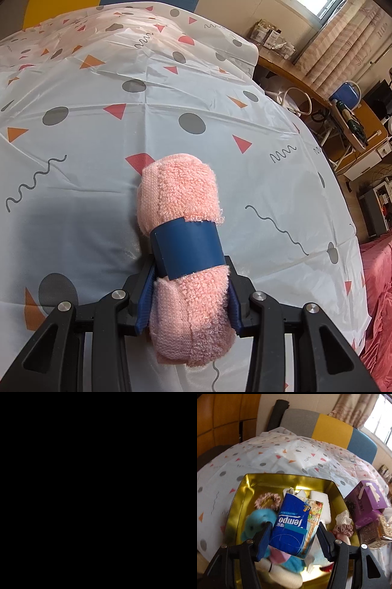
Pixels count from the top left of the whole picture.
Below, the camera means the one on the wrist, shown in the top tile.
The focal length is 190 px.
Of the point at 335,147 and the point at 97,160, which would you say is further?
the point at 335,147

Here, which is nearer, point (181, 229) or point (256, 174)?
point (181, 229)

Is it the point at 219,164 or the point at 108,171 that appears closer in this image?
the point at 108,171

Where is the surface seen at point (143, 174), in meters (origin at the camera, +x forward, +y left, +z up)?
(0.118, 0.034, 0.014)

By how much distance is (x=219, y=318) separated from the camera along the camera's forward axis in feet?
0.259

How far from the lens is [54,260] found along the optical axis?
9.3cm

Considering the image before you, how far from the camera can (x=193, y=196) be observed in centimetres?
10.7

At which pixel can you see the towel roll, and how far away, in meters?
(183, 211), 0.102 meters

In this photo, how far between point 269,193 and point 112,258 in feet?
0.531

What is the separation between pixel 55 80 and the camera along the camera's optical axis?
15.1 centimetres

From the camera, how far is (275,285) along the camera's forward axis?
0.140m

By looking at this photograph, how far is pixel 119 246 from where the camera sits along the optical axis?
0.115 metres

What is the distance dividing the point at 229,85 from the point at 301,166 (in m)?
0.183

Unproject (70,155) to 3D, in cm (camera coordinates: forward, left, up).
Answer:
(13.2, 10.8, 3.8)

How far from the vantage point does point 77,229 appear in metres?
0.109

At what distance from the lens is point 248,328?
62mm

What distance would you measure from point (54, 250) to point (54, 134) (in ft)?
0.367

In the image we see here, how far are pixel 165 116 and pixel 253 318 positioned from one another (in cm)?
19.4
